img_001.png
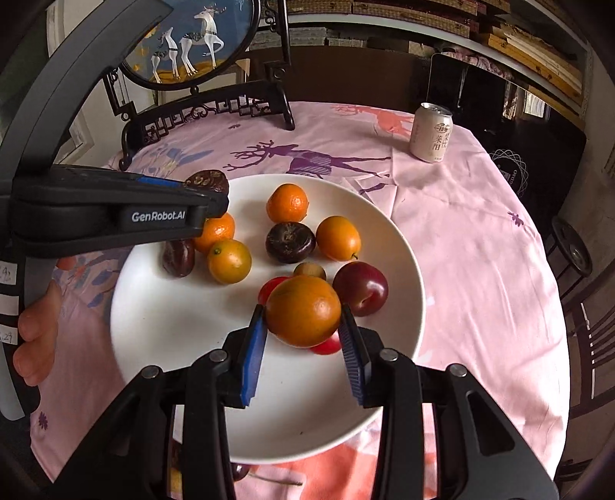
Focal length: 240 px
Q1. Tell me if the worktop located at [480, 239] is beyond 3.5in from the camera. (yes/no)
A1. yes

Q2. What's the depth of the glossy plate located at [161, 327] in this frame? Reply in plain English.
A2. I'd say 6.6in.

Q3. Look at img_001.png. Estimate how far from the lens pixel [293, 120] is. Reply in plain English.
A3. I'd estimate 17.1in.

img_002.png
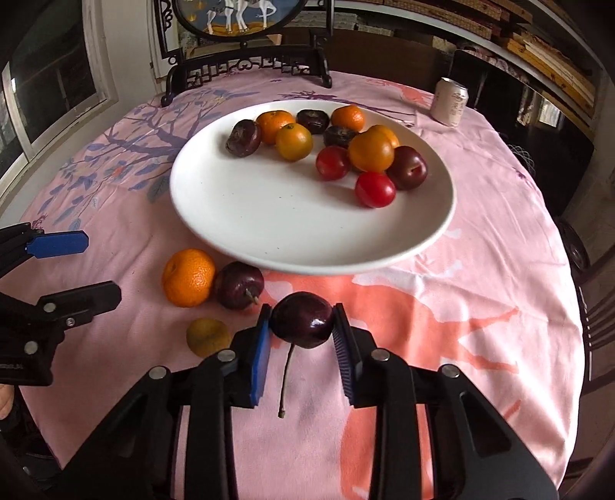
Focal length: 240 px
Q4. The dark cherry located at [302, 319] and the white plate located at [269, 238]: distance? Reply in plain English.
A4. It's about 3.1in.

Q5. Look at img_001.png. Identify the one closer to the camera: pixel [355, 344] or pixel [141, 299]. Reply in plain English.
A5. It looks like pixel [355, 344] is nearer.

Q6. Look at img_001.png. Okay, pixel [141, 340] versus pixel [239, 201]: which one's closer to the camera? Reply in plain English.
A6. Pixel [141, 340] is closest.

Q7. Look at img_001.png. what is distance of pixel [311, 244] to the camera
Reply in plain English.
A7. Pixel [311, 244] sits about 7.6in away.

